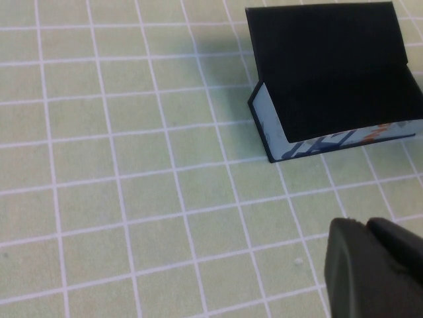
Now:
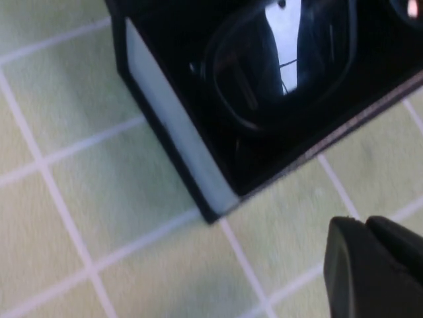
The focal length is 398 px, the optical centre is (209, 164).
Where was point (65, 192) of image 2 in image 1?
[222, 136]
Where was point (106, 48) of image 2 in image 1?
[245, 94]
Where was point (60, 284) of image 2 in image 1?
[215, 163]
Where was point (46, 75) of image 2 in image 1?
[222, 97]
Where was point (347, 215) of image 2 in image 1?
[326, 178]
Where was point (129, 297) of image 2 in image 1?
[238, 176]
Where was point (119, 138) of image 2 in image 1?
[244, 124]
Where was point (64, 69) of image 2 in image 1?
[229, 97]
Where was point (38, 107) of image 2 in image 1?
[218, 106]
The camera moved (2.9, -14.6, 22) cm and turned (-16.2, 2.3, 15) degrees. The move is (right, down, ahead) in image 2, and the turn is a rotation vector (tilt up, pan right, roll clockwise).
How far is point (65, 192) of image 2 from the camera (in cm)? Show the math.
In image 1: (222, 136)
Lens distortion: small
Without the rotation = (222, 136) rotated by (16.2, -2.3, -15) degrees = (183, 18)
Disparity in y = 18 - 192 = -174 px
Pixels from centre = 18 - 164 = -146 px
Depth = (focal length * move down - pixels from centre * move ahead) / disparity = (398 * (-14.6) - (-146) * 22) / (-174) = (-5810.8 - (-3212)) / (-174) = -2598.8 / (-174) = 14.9 cm
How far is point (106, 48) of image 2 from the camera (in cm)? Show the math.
In image 1: (245, 94)
Lens distortion: small
Without the rotation = (245, 94) rotated by (16.2, -2.3, -15) degrees = (195, -36)
Disparity in x = 195 - 106 = 89 px
Pixels from centre = 195 - 209 = -14 px
Depth = (focal length * move right - pixels from centre * move ahead) / disparity = (398 * 2.9 - (-14) * 22) / 89 = (1154.2 - (-308)) / 89 = 1462.2 / 89 = 16.4 cm
